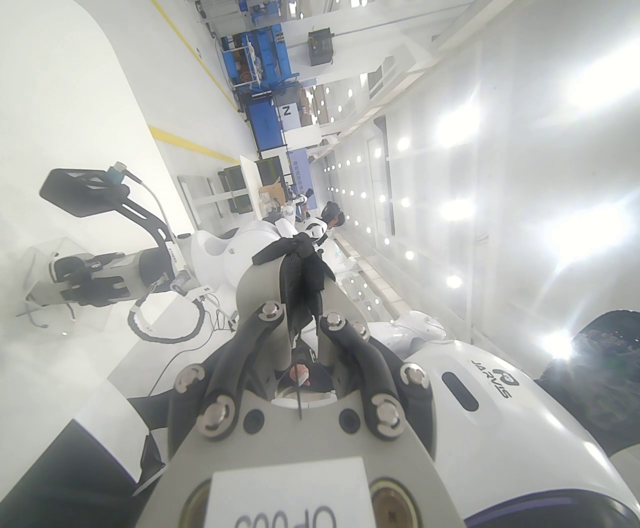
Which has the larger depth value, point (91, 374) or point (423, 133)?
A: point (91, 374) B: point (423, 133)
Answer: B
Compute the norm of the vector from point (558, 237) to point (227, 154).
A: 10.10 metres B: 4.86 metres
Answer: B
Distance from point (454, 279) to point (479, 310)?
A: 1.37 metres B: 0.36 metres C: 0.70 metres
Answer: C
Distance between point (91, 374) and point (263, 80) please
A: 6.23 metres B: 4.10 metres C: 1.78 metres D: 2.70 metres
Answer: A
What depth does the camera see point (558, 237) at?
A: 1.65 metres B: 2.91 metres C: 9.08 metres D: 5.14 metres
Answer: B
